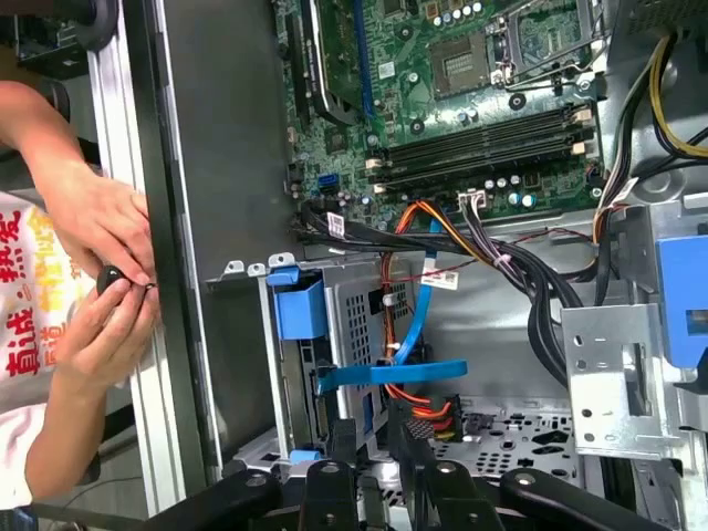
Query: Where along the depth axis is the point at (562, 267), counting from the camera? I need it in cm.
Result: About 31.8 cm.
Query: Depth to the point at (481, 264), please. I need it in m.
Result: Somewhere near 0.349 m.
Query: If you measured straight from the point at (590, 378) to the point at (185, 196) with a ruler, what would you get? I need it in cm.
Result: That's roughly 22.7 cm.
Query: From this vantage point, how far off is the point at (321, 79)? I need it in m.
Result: It's roughly 0.302 m from the lens.
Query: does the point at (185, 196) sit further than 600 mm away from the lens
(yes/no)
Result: no
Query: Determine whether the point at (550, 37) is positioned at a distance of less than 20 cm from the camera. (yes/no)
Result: no
